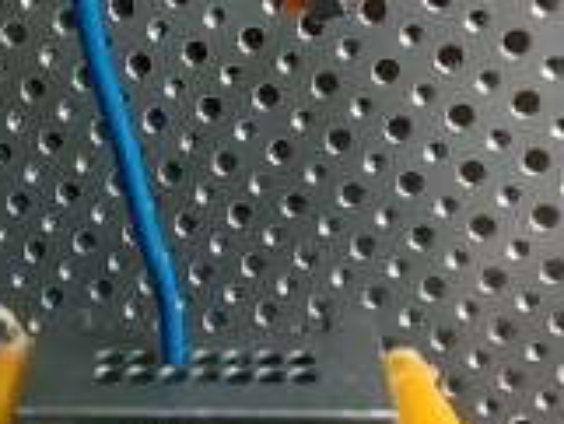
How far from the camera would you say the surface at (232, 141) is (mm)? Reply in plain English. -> The surface at (232, 141) is at a depth of 361 millimeters.
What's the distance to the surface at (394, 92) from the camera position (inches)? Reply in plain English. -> The surface at (394, 92) lies at roughly 13.7 inches from the camera.
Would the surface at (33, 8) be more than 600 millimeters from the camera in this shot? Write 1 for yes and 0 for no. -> 0
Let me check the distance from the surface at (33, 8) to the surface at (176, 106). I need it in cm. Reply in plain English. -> The segment joining the surface at (33, 8) and the surface at (176, 106) has a length of 5.8 centimeters.
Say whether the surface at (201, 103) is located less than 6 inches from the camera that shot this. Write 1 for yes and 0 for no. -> 0
